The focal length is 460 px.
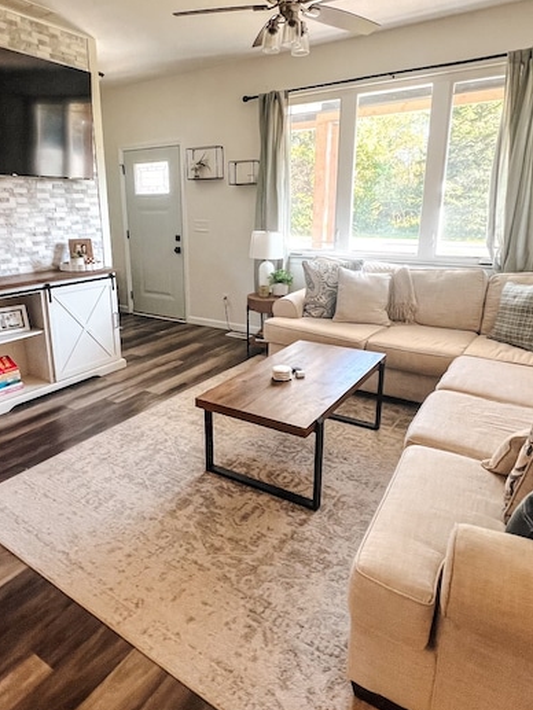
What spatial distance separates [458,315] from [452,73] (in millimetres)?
1904

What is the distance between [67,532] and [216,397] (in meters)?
0.91

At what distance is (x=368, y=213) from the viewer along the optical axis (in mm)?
4198

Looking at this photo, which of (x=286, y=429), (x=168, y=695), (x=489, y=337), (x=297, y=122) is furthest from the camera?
(x=297, y=122)

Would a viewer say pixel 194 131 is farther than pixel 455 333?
Yes

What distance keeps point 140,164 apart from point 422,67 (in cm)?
321

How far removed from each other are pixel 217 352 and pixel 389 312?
1659 mm

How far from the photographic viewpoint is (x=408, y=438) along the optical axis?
212cm

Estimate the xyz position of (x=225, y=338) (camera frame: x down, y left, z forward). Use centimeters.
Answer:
(-20, 47, 496)

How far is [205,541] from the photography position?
203 centimetres

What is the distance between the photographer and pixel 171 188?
202 inches

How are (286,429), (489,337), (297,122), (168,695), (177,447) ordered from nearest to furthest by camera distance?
1. (168,695)
2. (286,429)
3. (177,447)
4. (489,337)
5. (297,122)

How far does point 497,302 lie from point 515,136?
1214 millimetres

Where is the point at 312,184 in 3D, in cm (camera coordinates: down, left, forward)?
(-166, -42, 438)

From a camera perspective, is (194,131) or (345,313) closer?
(345,313)

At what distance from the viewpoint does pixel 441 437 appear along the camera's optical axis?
207 centimetres

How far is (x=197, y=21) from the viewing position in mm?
3321

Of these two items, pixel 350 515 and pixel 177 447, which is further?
pixel 177 447

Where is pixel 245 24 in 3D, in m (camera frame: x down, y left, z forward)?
(-2.58, 0.18, 3.40)

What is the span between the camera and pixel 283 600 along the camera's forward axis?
5.82 ft

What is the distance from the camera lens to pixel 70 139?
3.53 meters

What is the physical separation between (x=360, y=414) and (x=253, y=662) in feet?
6.46

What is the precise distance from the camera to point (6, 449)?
2.70m
